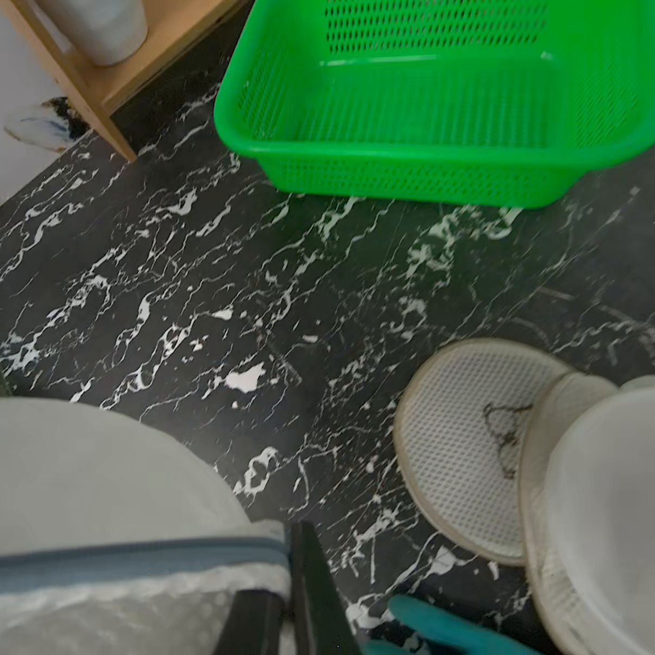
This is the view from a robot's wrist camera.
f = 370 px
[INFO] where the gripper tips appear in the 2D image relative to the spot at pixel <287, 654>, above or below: Above
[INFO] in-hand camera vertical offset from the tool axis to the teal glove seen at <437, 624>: Down 19 centimetres
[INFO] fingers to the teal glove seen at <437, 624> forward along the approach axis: 8 centimetres
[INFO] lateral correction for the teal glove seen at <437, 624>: Right
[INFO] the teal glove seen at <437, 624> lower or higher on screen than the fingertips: Lower
